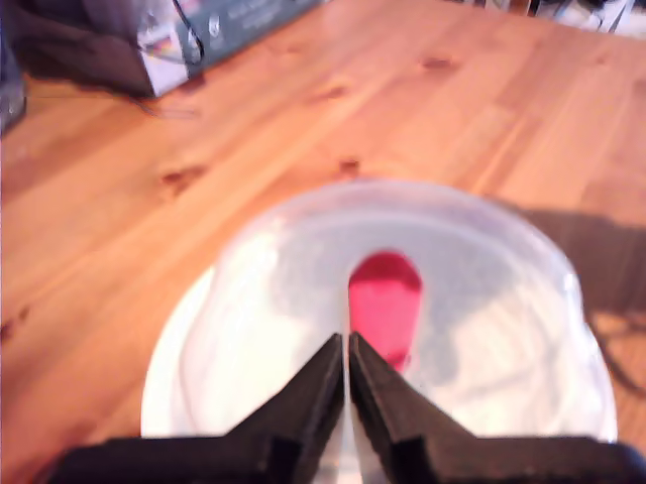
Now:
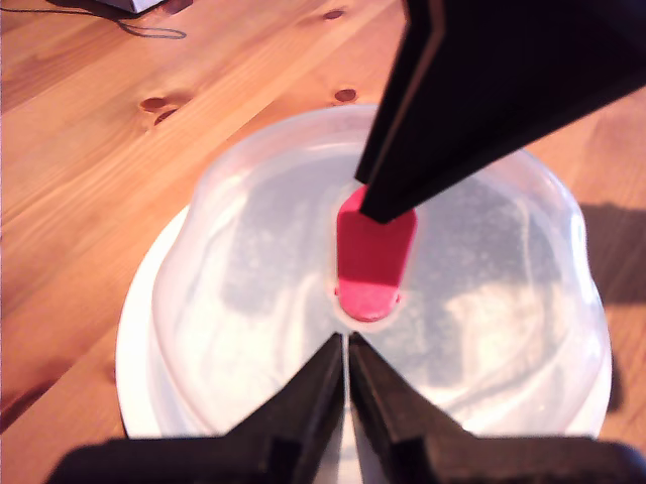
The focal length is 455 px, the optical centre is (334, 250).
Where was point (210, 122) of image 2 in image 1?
[224, 193]
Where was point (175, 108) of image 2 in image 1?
[191, 180]
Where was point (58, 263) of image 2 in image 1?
[83, 329]
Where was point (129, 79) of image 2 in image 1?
[149, 155]
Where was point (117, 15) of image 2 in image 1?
[136, 99]
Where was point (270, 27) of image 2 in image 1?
[277, 106]
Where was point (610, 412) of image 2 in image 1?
hidden
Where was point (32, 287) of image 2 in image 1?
[59, 353]
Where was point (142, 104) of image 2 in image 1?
[161, 178]
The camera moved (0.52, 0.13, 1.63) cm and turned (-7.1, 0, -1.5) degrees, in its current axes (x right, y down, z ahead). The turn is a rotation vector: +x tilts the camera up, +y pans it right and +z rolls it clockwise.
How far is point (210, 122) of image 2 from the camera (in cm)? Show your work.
In image 1: (224, 193)
Lens distortion: small
Without the rotation = (224, 193) rotated by (7.1, 0, 1.5) degrees = (224, 132)
Shift in x = 224 − 210 = 14 px
Pixels from centre = 224 − 334 = -110 px
Depth = (focal length × move right − pixels from centre × move ahead) ÷ shift = (455 × 0.52 − (-110) × 1.63) ÷ 14 = (236.6 − (-179.3)) ÷ 14 = 415.9 ÷ 14 = 29.7 cm
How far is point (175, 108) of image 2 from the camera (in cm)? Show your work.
In image 1: (191, 180)
Lens distortion: small
Without the rotation = (191, 180) rotated by (7.1, 0, 1.5) degrees = (190, 117)
Shift in x = 190 − 175 = 15 px
Pixels from centre = 190 − 334 = -144 px
Depth = (focal length × move right − pixels from centre × move ahead) ÷ shift = (455 × 0.52 − (-144) × 1.63) ÷ 15 = (236.6 − (-234.72)) ÷ 15 = 471.32 ÷ 15 = 31.4 cm
